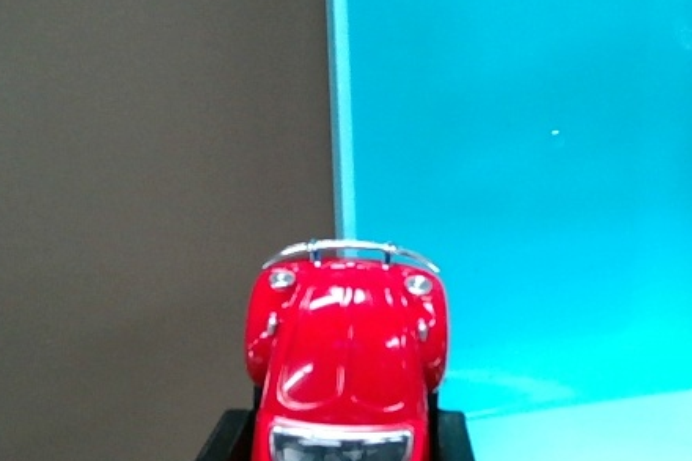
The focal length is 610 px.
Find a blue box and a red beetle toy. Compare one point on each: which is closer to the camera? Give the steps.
Blue box: at (607, 62), depth: about 30.4 cm
Red beetle toy: at (345, 329), depth: about 13.0 cm
Comparison: 13.0 < 30.4
Answer: red beetle toy
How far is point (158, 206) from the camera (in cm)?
26.7
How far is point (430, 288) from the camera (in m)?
0.144
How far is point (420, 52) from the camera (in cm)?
28.1
